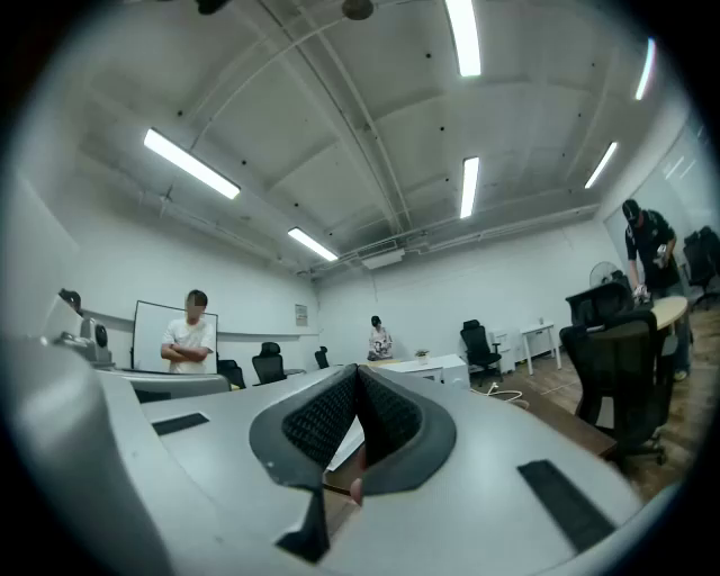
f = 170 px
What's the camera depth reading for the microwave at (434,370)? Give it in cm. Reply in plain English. It's 69cm away.
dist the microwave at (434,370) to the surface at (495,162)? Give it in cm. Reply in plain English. Estimated: 378cm.
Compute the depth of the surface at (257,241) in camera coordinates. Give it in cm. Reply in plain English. Approximately 295cm.
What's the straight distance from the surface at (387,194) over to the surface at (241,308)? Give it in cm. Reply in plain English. Close to 336cm.
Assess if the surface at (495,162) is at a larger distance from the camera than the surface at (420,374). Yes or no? yes
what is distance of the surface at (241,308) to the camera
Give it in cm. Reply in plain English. Somewhere near 282cm.
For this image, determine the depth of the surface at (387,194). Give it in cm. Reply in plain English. Estimated at 265cm.
